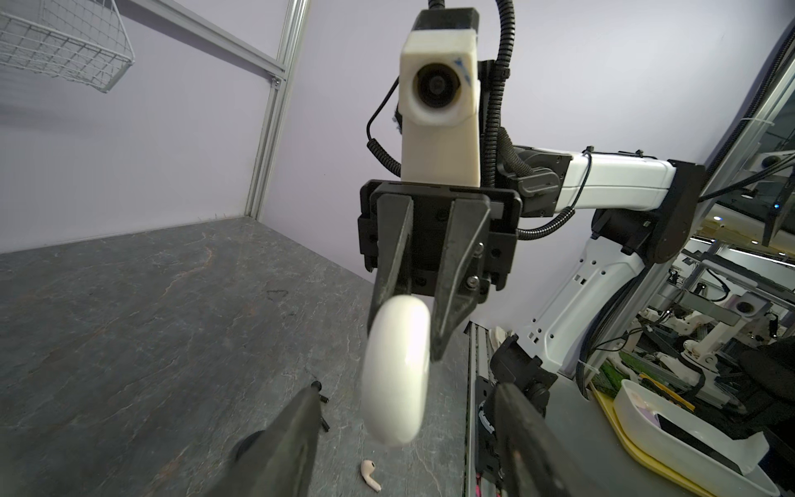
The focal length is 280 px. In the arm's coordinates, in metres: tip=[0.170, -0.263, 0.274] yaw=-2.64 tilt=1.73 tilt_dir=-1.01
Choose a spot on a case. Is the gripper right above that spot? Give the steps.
Case: pixel (398, 370)
Going straight down, the gripper lands at: (400, 406)
Offset right in the image ≈ -0.007 m
Offset up in the image ≈ -0.004 m
Image right, in the arm's axes = (cos(yaw), sin(yaw)) = (cos(-2.64), sin(-2.64)) = (-0.877, -0.481)
Image up, in the arm's axes = (-sin(yaw), cos(yaw)) = (0.481, -0.877)
Move = offset right · image right + offset up · image up = -0.007 · (-0.877, -0.481) + (-0.004) · (0.481, -0.877) = (0.004, 0.007) m
New position = tip + move = (0.170, -0.263) + (0.004, 0.007) = (0.174, -0.256) m
Length of the move = √(0.004² + 0.007²) = 0.008 m
Lined up (within 0.02 m)? 0.008 < 0.02, so yes
